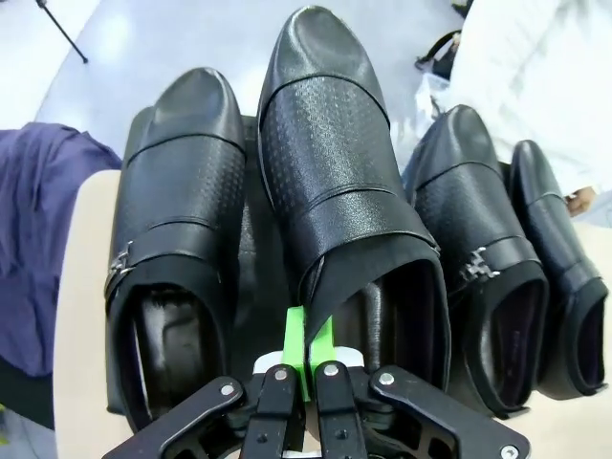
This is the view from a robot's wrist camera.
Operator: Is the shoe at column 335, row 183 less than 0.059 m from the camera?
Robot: no
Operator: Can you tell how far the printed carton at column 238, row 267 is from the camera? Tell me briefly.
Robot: I can't find the printed carton in this picture.
